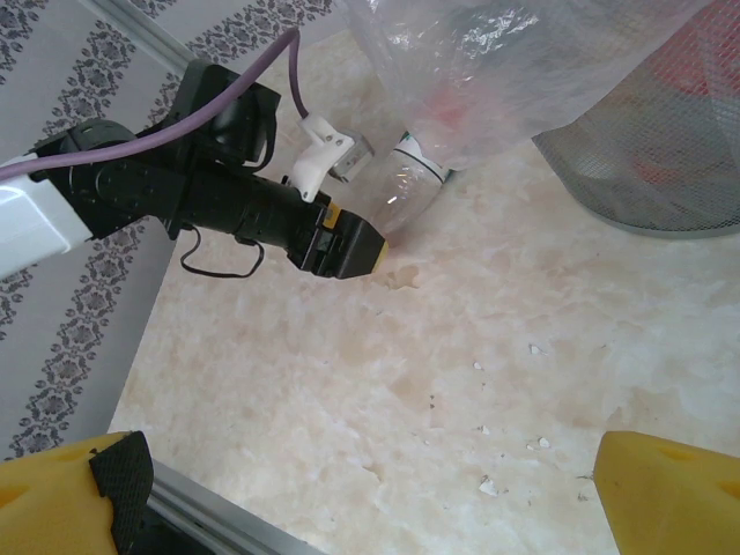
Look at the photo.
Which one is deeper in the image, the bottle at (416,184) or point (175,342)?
Point (175,342)
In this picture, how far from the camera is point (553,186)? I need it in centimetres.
Around 41.4 centimetres
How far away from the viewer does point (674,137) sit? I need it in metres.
Around 0.232 metres
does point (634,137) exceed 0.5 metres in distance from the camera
No
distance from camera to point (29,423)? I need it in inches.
Around 27.7 inches
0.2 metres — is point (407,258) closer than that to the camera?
No
